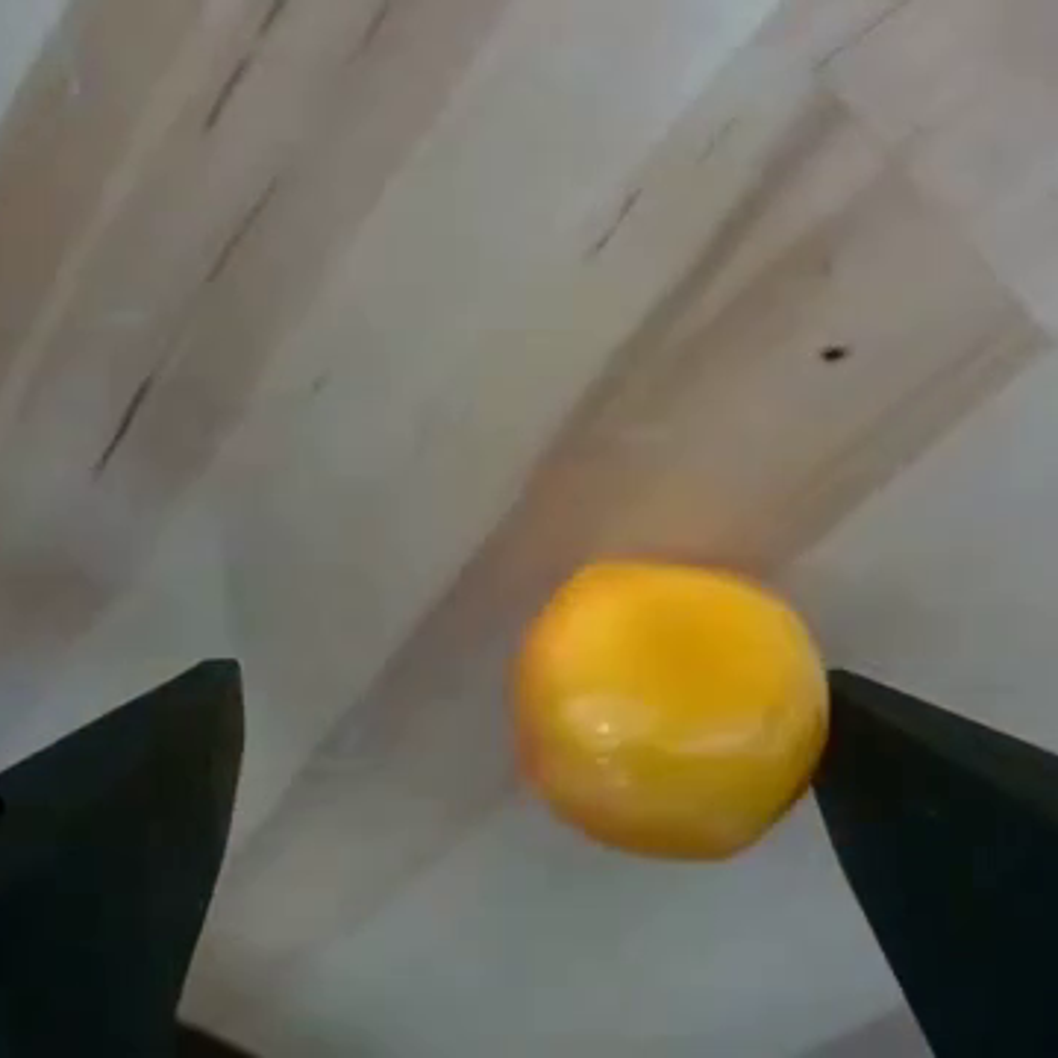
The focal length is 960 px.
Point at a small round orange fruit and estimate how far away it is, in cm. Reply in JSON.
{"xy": [671, 706], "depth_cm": 9.0}
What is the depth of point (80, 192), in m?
0.09
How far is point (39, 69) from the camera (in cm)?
8.3
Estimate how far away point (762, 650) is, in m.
0.09
